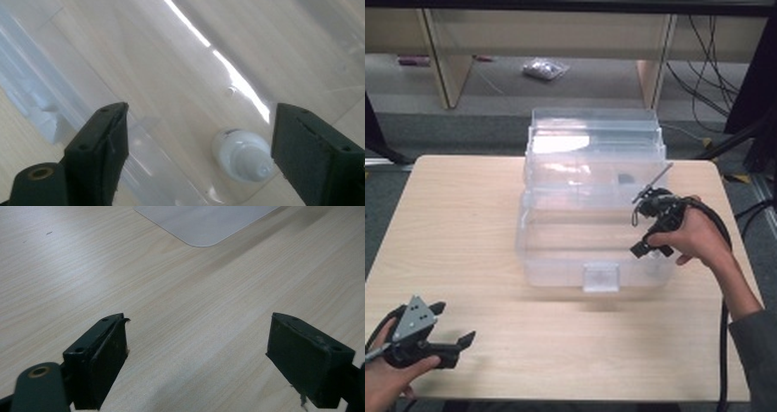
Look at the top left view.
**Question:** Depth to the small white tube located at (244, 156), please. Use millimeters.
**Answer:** 145 mm from the camera.

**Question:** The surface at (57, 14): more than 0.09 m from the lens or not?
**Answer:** Yep

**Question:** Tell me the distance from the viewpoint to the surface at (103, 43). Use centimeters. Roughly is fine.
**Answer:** Approximately 21 cm.

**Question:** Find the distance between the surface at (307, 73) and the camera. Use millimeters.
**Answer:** Estimated at 210 mm.

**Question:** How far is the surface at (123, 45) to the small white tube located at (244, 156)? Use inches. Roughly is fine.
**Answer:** Just about 5 in.

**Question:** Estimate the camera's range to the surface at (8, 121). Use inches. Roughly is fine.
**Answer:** It's roughly 8 in from the lens.

